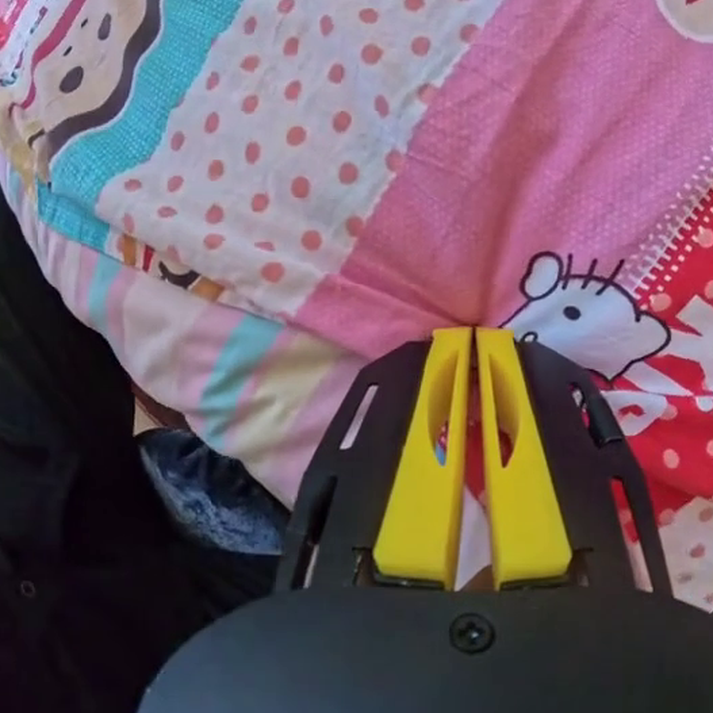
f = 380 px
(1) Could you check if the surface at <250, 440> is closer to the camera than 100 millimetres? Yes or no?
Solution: no
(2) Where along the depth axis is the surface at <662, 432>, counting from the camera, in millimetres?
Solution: About 118 millimetres.
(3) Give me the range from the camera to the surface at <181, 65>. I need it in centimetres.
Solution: 16 centimetres from the camera.
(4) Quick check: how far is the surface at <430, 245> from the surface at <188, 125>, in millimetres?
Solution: About 137 millimetres.
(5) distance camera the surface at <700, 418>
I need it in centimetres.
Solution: Roughly 11 centimetres.
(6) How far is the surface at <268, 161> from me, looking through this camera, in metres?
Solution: About 0.16 metres from the camera.
